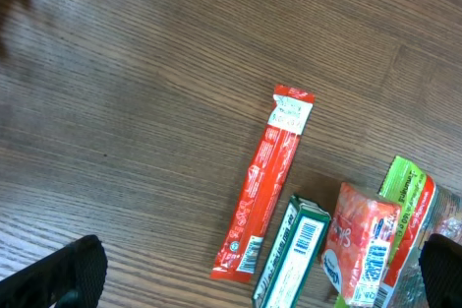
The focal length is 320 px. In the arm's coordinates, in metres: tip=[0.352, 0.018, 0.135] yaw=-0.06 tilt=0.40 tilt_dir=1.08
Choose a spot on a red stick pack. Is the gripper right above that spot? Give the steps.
Red stick pack: at (267, 171)
Going straight down, the gripper lands at: (229, 165)
Gap right in the image: about 0.027 m
Gap up in the image: about -0.003 m
Image right, in the arm's axes = (cos(yaw), sin(yaw)) = (cos(-0.06), sin(-0.06)) = (0.998, -0.060)
Image up, in the arm's axes = (-sin(yaw), cos(yaw)) = (0.060, 0.998)
Move = gap right * image right + gap up * image up = 0.027 * (0.998, -0.060) + (-0.003) * (0.060, 0.998) = (0.027, -0.005) m
Target = tip + move = (0.352, 0.018) + (0.027, -0.005) = (0.379, 0.013) m
Distance to move = sqrt(0.027^2 + (-0.005)^2) = 0.027 m
Lined up (within 0.02 m)? 0.027 >= 0.02, so no
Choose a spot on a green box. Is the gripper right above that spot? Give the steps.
Green box: at (302, 231)
Going straight down, the gripper lands at: (229, 165)
Gap right in the image: about 0.049 m
Gap up in the image: about -0.042 m
Image right, in the arm's axes = (cos(yaw), sin(yaw)) = (cos(-0.06), sin(-0.06)) = (0.998, -0.060)
Image up, in the arm's axes = (-sin(yaw), cos(yaw)) = (0.060, 0.998)
Move = gap right * image right + gap up * image up = 0.049 * (0.998, -0.060) + (-0.042) * (0.060, 0.998) = (0.046, -0.045) m
Target = tip + move = (0.352, 0.018) + (0.046, -0.045) = (0.398, -0.027) m
Distance to move = sqrt(0.046^2 + (-0.045)^2) = 0.064 m
Lined up (within 0.02 m)? 0.064 >= 0.02, so no
